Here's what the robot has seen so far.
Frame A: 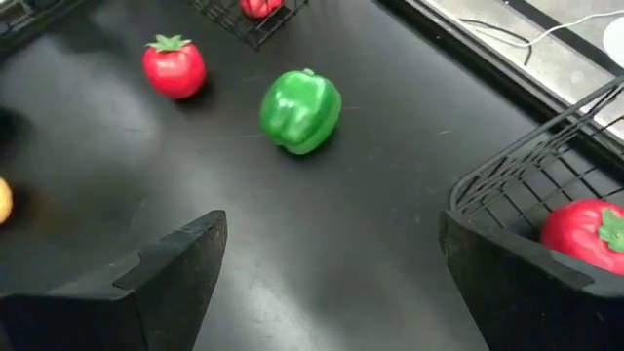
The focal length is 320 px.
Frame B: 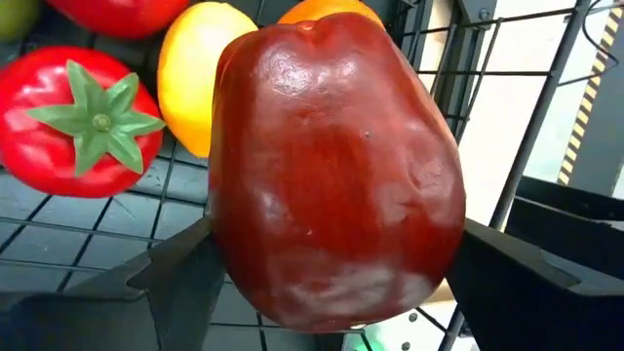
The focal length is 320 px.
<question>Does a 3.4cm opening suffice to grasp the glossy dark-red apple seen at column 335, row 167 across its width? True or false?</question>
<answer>false</answer>
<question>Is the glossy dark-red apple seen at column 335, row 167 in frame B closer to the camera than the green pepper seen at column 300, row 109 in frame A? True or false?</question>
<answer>true</answer>
